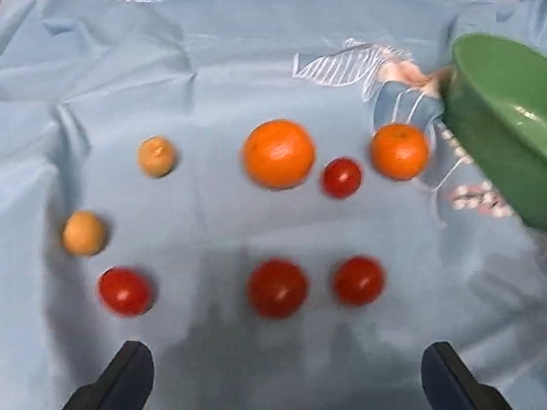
Q1. How broad is the dark red tomato at (278, 284)? Tell me briefly.
A1. The dark red tomato at (278, 284): about 3.1 cm.

Q2. How far are the green bowl at (544, 137) and the dark red tomato at (278, 284) from each other? Tell me briefly.
A2. It's about 33.6 cm.

Q3. Tell me the distance from the viewpoint to the green bowl at (544, 137). Tell me briefly.
A3. Approximately 33.4 cm.

